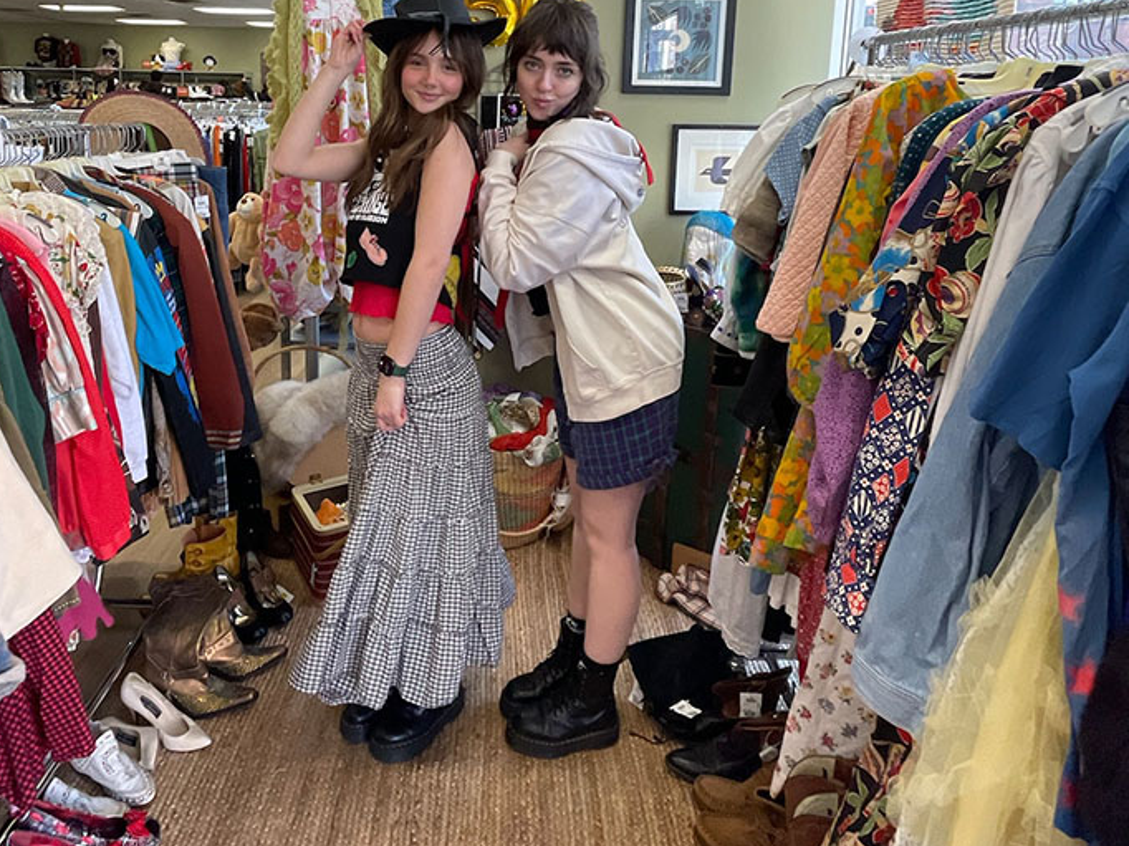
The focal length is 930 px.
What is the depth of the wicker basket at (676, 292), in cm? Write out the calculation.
Edge pixels: (661, 267), (686, 314)
Physical size across the view ≈ 17.0 cm
Size in the image = √((686 - 661)² + (314 - 267)²) = 53 px
Depth = focal length · physical size / size in the image = 930 · 17.0 / 53 = 298.3 cm
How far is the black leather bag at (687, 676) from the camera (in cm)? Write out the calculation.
Edge pixels: (672, 633), (702, 737)
Physical size across the view ≈ 25.0 cm
Size in the image = √((702 - 672)² + (737 - 633)²) = 108 px
Depth = focal length · physical size / size in the image = 930 · 25.0 / 108 = 215.3 cm
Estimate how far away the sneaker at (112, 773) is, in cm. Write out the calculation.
Edge pixels: (95, 740), (152, 801)
Physical size across the view ≈ 16.5 cm
Size in the image = √((152 - 95)² + (801 - 740)²) = 83 px
Depth = focal length · physical size / size in the image = 930 · 16.5 / 83 = 184.9 cm
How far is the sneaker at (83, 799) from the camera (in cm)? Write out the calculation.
Edge pixels: (45, 787), (123, 817)
Physical size across the view ≈ 15.9 cm
Size in the image = √((123 - 45)² + (817 - 787)²) = 84 px
Depth = focal length · physical size / size in the image = 930 · 15.9 / 84 = 176.0 cm
